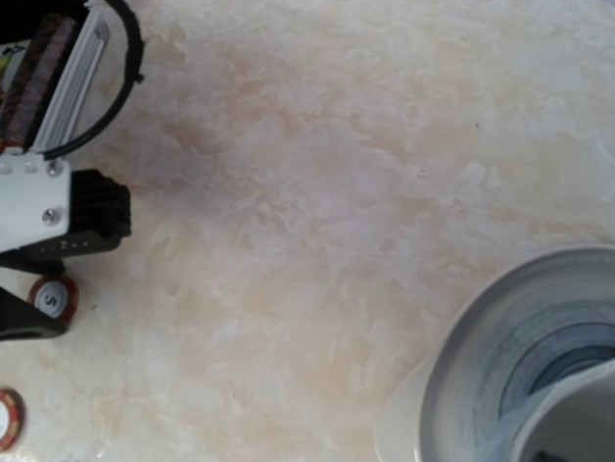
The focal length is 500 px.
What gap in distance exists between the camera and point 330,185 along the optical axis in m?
0.31

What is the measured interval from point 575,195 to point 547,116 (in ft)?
0.20

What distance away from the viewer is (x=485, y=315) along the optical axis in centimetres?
24.5

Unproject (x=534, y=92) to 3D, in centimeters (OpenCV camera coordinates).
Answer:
(15.4, -9.3, 31.5)

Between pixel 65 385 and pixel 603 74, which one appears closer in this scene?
pixel 65 385

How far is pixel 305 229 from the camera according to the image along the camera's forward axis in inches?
11.78

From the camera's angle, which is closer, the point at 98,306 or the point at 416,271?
the point at 416,271

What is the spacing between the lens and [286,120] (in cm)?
33.5

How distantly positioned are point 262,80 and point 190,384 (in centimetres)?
21.4

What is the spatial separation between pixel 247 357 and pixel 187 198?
0.11 m

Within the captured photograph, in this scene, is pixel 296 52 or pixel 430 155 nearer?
pixel 430 155

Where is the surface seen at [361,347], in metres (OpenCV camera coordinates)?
(0.029, 0.063, 0.265)

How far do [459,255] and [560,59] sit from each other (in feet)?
0.56

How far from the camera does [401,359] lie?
0.26 meters

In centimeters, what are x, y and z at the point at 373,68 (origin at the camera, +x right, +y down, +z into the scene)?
(4.7, -11.5, 34.3)

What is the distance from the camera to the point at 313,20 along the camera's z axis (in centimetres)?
37.3

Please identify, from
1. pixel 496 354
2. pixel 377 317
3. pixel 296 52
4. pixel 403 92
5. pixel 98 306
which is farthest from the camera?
pixel 296 52

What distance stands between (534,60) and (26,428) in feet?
1.36

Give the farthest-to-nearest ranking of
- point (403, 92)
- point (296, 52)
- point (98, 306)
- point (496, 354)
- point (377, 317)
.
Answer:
point (296, 52) > point (403, 92) > point (98, 306) > point (377, 317) > point (496, 354)

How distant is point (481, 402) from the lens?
234 millimetres

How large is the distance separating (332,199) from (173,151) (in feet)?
0.39

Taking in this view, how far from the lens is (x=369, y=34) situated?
35.7 centimetres

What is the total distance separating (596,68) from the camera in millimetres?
317
